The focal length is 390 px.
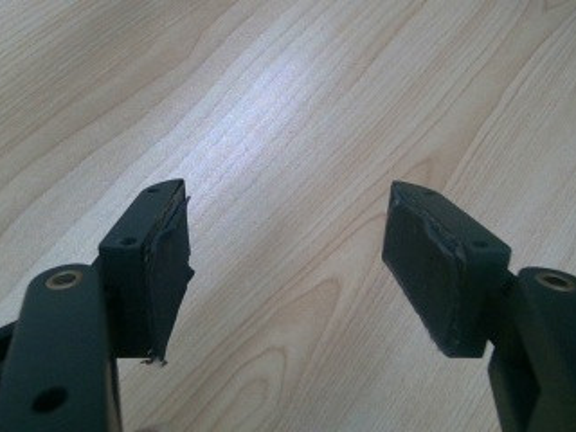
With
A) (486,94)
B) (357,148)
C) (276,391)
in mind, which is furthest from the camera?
(486,94)

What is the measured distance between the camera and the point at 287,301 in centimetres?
16.3

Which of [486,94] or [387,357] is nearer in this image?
[387,357]

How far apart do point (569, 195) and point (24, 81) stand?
270mm

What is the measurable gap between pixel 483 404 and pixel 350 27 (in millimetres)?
192

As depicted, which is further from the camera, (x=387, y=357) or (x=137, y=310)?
(x=387, y=357)

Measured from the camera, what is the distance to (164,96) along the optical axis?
0.590 ft

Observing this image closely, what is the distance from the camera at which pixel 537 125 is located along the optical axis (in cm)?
21.7

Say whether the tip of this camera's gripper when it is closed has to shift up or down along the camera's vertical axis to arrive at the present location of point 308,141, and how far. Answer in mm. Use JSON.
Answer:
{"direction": "up", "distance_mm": 38}

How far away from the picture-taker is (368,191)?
0.608ft

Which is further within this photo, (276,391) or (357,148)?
(357,148)

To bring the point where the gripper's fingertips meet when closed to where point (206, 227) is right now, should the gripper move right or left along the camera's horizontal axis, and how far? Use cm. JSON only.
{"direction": "left", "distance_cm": 3.8}

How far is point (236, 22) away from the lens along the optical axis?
200 millimetres

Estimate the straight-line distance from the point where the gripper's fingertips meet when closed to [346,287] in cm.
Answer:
6.8

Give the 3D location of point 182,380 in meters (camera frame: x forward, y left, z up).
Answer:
(0.147, 0.040, -0.063)

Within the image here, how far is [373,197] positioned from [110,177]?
0.118 m

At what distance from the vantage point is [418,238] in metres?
0.096

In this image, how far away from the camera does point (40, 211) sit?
0.505 ft

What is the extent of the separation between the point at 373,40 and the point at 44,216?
0.184 meters

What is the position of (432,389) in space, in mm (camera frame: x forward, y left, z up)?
(164, -59, -72)

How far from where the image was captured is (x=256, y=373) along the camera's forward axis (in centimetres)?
15.3

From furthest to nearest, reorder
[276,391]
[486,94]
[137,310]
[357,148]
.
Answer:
[486,94] → [357,148] → [276,391] → [137,310]

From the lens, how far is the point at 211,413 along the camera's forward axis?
0.145 metres

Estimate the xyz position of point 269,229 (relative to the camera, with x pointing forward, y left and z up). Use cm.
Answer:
(17.1, 0.9, -0.6)

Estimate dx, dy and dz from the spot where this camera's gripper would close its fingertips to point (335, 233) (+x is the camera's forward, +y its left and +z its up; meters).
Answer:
(0.064, -0.018, -0.006)

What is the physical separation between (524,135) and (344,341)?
0.147m

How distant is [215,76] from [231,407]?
148 millimetres
